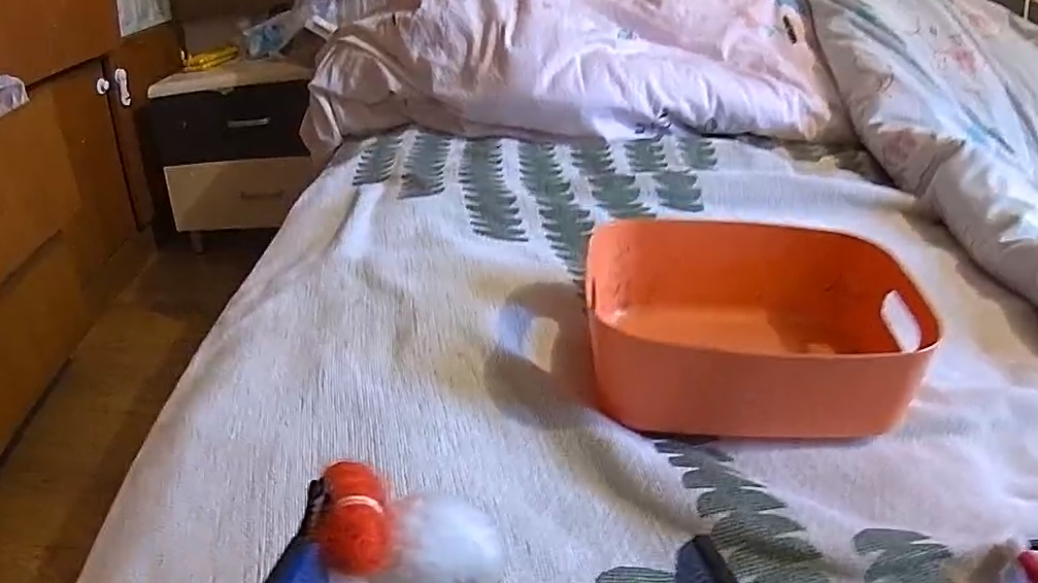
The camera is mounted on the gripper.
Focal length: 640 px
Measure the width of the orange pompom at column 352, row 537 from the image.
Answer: 0.5 inches
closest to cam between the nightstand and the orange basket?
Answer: the orange basket
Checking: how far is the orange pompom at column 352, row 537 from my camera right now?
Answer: 4.7 inches
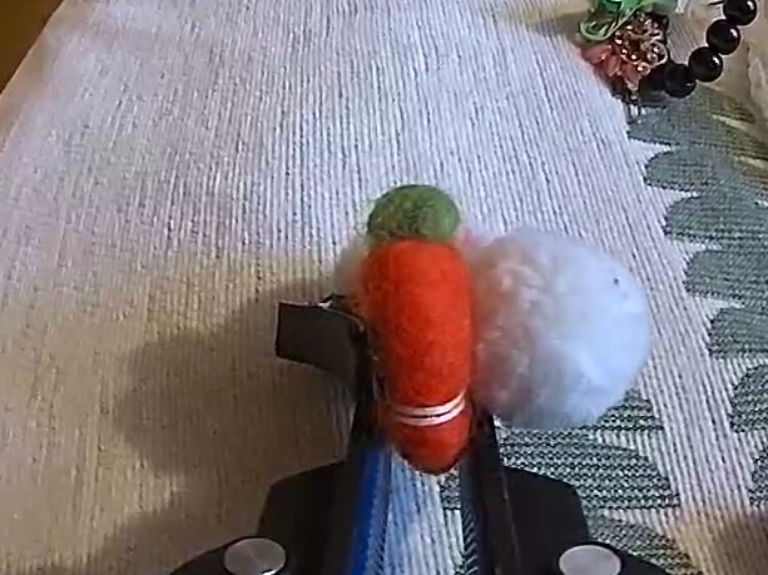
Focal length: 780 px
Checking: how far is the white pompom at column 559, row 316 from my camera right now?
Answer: 4.0 inches
